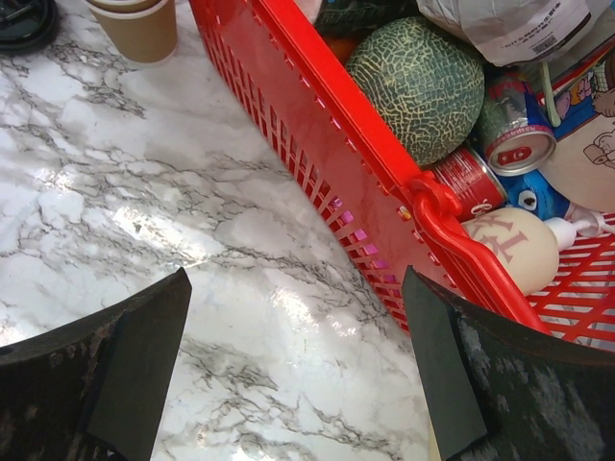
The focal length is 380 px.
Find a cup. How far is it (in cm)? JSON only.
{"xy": [144, 36], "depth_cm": 35.4}
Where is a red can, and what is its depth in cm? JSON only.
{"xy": [464, 172], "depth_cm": 32.8}
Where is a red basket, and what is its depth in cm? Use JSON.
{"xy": [387, 211], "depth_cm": 22.8}
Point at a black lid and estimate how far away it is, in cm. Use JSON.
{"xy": [29, 21], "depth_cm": 37.3}
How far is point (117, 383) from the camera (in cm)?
9.5
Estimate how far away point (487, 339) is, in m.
0.081
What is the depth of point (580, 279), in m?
0.302
